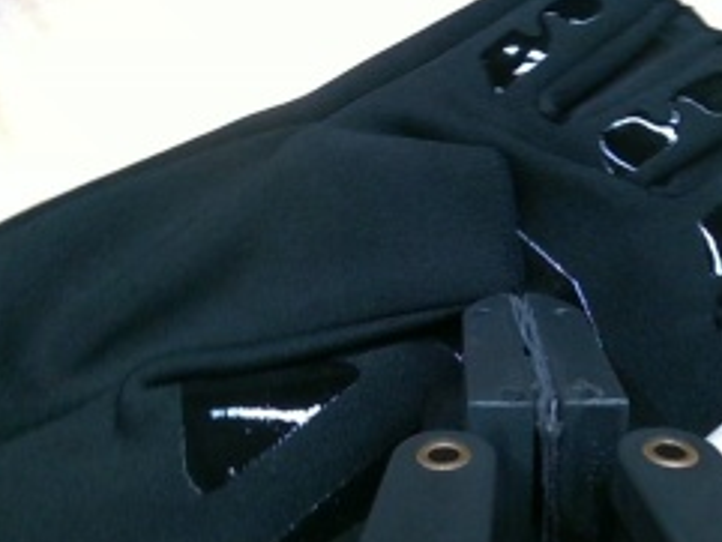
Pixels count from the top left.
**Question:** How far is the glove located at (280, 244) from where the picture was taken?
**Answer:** 10.9 cm.

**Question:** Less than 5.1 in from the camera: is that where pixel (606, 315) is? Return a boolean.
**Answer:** True

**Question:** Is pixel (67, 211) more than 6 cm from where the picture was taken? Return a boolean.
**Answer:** True

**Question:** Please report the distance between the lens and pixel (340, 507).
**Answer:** 8.9 cm.

